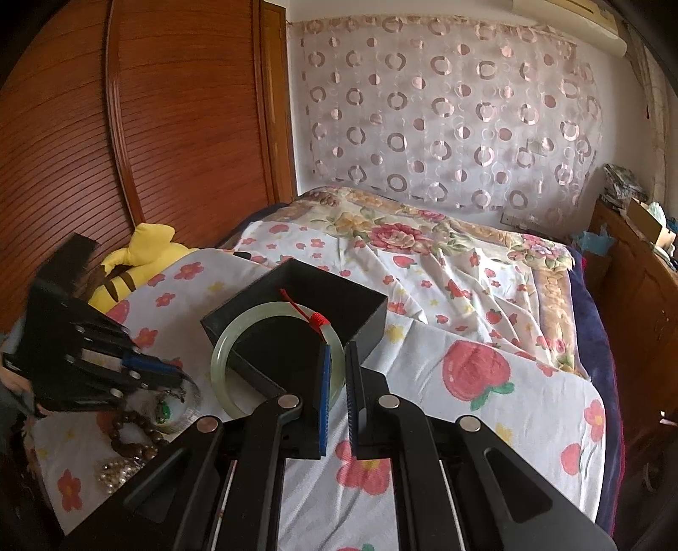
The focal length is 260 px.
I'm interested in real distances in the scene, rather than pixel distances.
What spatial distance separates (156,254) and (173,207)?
304mm

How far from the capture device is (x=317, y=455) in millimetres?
65

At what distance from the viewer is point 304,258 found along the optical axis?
87.9 centimetres

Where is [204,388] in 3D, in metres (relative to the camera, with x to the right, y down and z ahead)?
(-0.134, 0.102, 0.222)

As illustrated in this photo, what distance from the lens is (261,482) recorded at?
47 millimetres

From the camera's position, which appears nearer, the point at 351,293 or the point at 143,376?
the point at 143,376

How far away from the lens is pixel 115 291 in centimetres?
48.8

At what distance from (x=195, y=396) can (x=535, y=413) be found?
0.334m

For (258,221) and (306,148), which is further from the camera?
(306,148)

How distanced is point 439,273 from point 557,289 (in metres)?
0.477

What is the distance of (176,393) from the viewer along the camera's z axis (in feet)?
0.698

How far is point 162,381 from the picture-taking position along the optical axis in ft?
0.586

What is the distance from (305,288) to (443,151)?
175.7 centimetres

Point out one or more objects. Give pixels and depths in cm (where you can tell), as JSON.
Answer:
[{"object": "yellow plush toy", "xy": [140, 254], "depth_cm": 54.6}, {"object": "wooden doors", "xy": [148, 126], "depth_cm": 56.8}, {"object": "jade bangle", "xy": [229, 339]}, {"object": "red cord", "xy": [315, 318]}, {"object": "pearl strand", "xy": [116, 472]}, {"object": "black box", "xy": [364, 318]}]

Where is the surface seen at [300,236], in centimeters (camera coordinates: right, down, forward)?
(-14.0, -18.6, 96.7)

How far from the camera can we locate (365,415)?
0.074m

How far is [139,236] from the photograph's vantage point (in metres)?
0.519

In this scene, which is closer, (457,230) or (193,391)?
(193,391)
